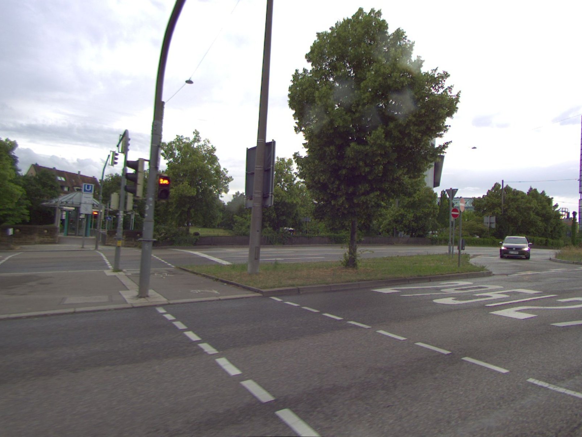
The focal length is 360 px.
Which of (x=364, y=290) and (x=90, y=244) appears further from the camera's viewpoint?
(x=90, y=244)

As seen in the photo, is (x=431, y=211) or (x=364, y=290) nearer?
(x=364, y=290)

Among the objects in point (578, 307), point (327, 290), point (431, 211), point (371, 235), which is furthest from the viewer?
point (431, 211)

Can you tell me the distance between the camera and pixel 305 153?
13999mm

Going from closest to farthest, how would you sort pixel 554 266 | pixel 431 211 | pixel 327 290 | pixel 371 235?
pixel 327 290, pixel 554 266, pixel 371 235, pixel 431 211

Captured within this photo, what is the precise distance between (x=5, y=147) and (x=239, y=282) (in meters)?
22.8

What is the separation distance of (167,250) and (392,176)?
1581 centimetres

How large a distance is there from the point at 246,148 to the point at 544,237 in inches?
3352

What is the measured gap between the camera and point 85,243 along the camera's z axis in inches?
1228

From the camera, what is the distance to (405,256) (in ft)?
69.7

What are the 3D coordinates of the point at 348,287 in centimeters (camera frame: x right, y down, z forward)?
(158, 185, 996)

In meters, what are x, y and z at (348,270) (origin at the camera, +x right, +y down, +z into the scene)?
(2.08, 1.79, 12.98)

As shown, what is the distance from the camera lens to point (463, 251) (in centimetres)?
2484

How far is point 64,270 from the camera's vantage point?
13.6m

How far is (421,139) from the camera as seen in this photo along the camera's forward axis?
447 inches

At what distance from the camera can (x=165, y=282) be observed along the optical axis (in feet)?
34.4

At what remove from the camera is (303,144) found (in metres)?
13.9

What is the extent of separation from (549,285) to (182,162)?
2708 cm

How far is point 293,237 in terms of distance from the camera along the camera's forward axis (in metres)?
35.4

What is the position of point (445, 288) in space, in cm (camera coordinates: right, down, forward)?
(415, 181, 965)

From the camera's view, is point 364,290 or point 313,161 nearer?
point 364,290

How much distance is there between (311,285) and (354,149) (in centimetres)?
480

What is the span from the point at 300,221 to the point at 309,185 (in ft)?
76.9
